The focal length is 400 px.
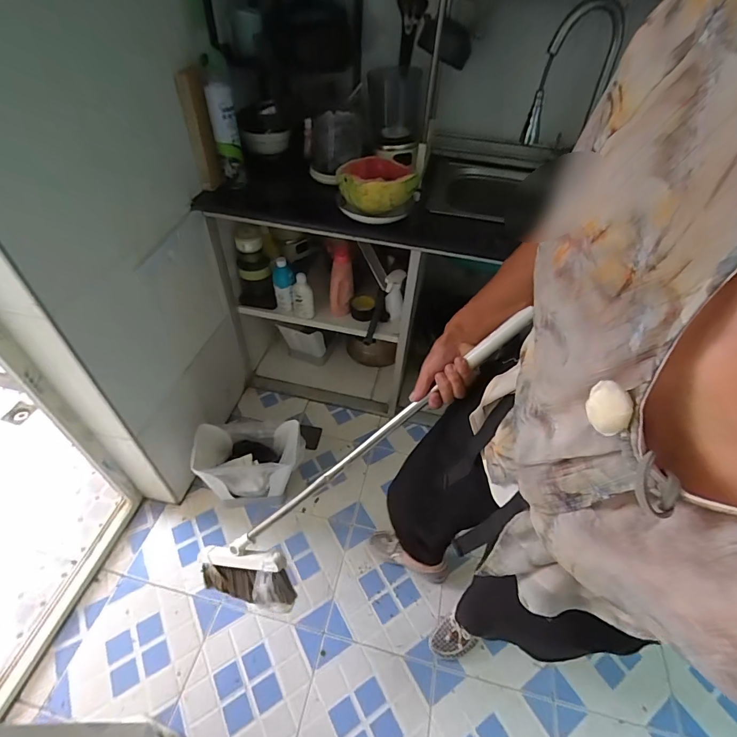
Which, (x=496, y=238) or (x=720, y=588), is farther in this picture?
(x=496, y=238)

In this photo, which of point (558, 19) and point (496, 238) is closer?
point (558, 19)

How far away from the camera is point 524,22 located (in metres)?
0.984

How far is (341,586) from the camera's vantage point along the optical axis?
1153mm

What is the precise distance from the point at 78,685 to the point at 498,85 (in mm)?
1955

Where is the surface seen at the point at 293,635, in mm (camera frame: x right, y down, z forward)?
(-201, 722, 1068)

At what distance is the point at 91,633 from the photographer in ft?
3.450

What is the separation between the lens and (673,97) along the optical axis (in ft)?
0.593

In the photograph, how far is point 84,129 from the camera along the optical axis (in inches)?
40.91

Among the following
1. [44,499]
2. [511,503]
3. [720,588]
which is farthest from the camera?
[44,499]

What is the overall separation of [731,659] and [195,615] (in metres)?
1.224

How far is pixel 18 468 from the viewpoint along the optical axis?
1.426 m

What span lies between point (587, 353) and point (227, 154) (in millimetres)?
1110

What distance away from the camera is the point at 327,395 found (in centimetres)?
163.9

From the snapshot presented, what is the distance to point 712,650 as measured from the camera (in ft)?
0.731

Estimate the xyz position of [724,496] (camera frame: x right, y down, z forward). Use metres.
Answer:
(0.202, 0.073, 0.224)

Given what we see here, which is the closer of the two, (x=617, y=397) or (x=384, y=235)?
(x=617, y=397)

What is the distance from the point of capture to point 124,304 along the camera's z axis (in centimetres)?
124.5

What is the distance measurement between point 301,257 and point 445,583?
1.261 meters

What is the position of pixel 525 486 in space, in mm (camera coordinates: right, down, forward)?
(136, 102, 342)

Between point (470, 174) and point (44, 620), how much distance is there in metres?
1.821

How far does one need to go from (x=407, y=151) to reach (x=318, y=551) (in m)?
1.238

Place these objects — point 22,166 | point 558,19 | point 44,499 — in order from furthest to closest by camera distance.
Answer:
point 44,499, point 22,166, point 558,19
